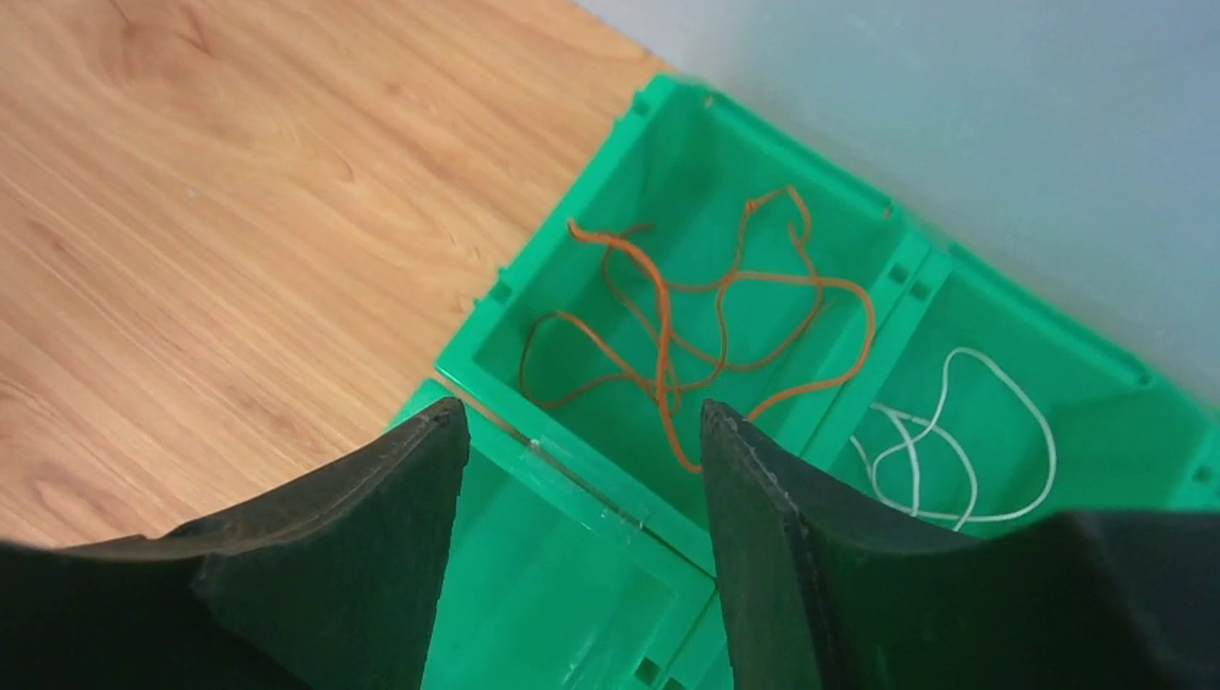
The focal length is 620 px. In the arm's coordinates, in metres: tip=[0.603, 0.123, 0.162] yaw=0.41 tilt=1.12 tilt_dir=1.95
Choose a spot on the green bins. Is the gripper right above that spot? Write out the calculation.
Green bins: at (581, 467)
Where the gripper would land: (576, 438)
Offset right in the image ~ 0.002 m
Offset up in the image ~ -0.011 m
Image right, in the arm's axes = (cos(yaw), sin(yaw)) = (cos(0.41), sin(0.41)) = (0.917, 0.399)
Image up, in the arm's axes = (-sin(yaw), cos(yaw)) = (-0.399, 0.917)
Move = offset right * image right + offset up * image up = 0.002 * (0.917, 0.399) + (-0.011) * (-0.399, 0.917) = (0.006, -0.009) m
Goal = tip + move = (0.603, 0.123) + (0.006, -0.009) = (0.609, 0.114) m
Distance to move = sqrt(0.006**2 + (-0.009)**2) = 0.011 m
Lined up (within 0.02 m)? 0.011 < 0.02, so yes
